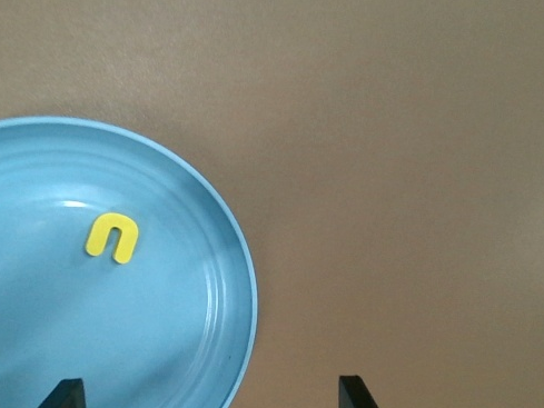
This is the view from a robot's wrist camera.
What is the depth value of point (126, 183), in centimetres? Format: JSON
Answer:
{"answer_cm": 21.4}
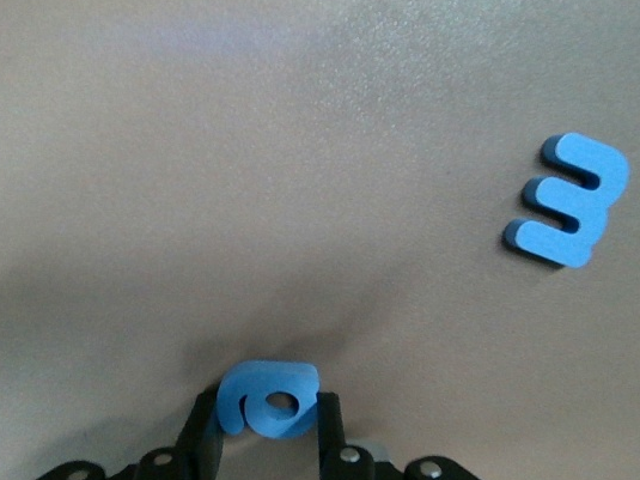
What is the depth value of point (355, 155), in centimetres? Format: JSON
Answer:
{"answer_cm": 14.3}
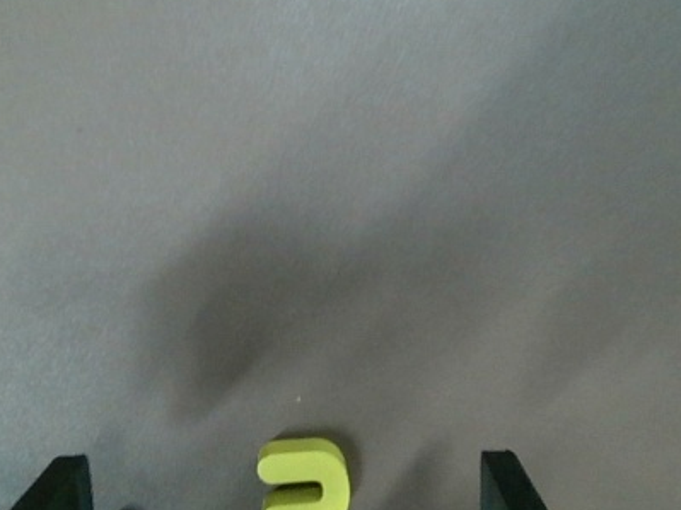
What is the depth value of point (536, 417), in centimetres? Format: JSON
Answer:
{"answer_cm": 18.6}
